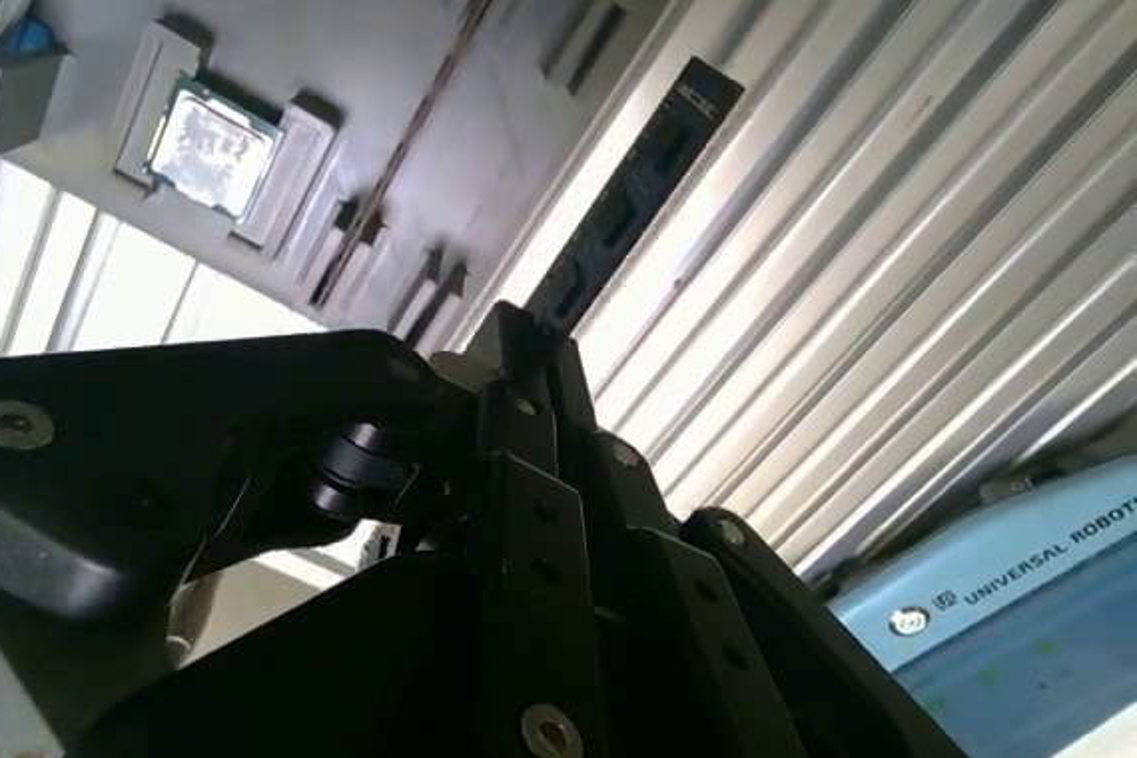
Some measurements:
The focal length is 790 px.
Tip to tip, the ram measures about 5.2 centimetres.
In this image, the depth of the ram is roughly 13.5 centimetres.
